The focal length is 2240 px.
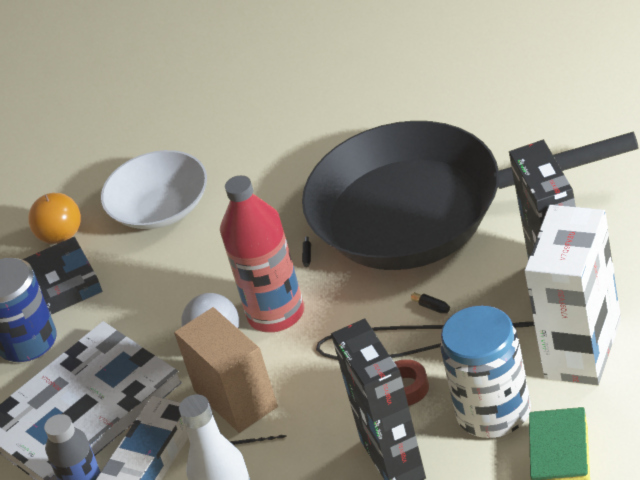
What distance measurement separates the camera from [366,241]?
2694 mm

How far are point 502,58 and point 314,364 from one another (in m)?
0.555

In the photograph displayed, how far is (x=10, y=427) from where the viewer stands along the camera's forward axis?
8.407 ft

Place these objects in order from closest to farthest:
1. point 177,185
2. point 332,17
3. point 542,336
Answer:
point 542,336 → point 177,185 → point 332,17

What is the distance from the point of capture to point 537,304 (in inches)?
94.51

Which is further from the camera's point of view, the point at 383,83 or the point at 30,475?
the point at 383,83

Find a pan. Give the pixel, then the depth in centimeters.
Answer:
(415, 191), 274.2 centimeters

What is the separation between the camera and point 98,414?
2550mm

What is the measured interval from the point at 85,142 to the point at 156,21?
25.0 centimetres

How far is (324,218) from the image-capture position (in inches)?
107.25

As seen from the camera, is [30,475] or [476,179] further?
[476,179]

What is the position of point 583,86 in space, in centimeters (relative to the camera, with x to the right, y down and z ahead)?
(33.2, -19.3, 282.8)

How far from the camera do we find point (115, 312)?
106.15 inches

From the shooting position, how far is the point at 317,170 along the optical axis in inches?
108.12

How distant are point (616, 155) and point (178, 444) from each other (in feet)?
2.037

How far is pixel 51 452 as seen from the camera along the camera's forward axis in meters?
2.437

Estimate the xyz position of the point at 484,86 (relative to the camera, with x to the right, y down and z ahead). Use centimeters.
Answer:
(21.0, -19.6, 286.5)

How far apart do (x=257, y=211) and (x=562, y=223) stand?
1.144 ft
